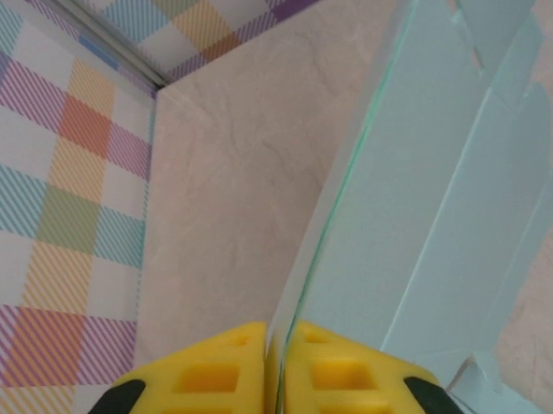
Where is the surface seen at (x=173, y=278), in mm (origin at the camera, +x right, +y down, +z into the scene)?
(-155, 109, 552)

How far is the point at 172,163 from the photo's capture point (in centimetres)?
65.6

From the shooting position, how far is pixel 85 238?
54.2cm

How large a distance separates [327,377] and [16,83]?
2.068ft

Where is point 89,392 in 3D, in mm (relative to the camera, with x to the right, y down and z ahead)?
(-245, 244, 476)

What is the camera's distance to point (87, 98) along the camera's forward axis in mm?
629

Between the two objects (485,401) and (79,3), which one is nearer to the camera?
(485,401)

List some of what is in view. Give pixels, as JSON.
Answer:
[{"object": "sheet", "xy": [425, 220]}]

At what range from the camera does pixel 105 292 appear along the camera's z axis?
1.779 feet

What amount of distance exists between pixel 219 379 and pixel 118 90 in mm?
747

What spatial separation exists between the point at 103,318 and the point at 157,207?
0.651ft

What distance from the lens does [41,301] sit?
1.506ft

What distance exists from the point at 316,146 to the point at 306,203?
0.085 m

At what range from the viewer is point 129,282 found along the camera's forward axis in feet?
1.925

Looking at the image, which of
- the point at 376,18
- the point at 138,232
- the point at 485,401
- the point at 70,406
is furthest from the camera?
the point at 138,232

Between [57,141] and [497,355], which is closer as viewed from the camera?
[497,355]

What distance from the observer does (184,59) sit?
0.785 m

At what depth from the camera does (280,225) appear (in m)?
0.492
